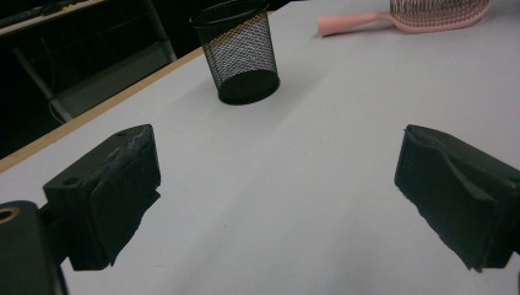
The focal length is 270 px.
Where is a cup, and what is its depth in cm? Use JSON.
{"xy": [229, 25], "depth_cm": 27.0}
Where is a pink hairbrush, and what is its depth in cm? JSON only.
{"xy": [417, 15], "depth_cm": 39.4}
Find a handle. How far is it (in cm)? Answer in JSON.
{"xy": [335, 23], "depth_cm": 42.9}
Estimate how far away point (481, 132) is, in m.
0.213
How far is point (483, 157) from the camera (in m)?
0.068
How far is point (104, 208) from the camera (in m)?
0.066
